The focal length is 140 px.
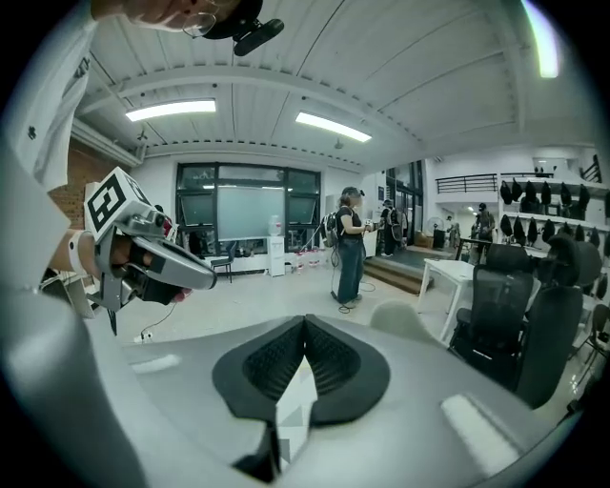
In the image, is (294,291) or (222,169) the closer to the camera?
(294,291)

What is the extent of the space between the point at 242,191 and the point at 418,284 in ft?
13.896

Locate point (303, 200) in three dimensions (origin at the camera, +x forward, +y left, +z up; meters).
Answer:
(3.773, 0.035, 1.198)

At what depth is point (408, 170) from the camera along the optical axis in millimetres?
5005

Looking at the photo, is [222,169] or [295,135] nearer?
[295,135]

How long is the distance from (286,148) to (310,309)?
332.3 centimetres

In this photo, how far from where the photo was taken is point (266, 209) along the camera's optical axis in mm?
3433

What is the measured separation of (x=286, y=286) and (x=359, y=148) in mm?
3345

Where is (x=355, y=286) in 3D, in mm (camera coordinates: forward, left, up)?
(1947, -712, -586)

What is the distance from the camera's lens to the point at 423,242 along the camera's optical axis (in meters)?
5.196

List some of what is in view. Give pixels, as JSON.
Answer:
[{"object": "tablecloth", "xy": [295, 406]}]

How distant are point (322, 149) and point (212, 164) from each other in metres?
2.591

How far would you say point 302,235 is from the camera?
12.957ft

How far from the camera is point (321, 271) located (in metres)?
3.407

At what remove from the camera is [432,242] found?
16.507 ft

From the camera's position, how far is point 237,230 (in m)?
3.230

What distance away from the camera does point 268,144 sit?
8.933 ft

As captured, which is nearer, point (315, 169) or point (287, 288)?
point (287, 288)
